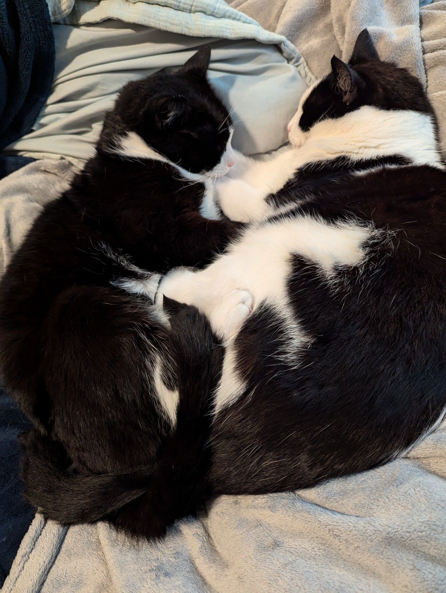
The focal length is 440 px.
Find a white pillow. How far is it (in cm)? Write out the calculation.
Pixel: (142, 57)
Endpoints: (52, 90), (303, 81)
Apparent size = √((303 - 52)² + (90 - 81)²) = 251 px
Physical size ≈ 27.0 cm
Distance from the camera = focal length × physical size / apparent size = 440 × 27.0 / 251 = 47.3 cm
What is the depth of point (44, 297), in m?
0.361
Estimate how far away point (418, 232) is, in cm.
34.3
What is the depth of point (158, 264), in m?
0.401
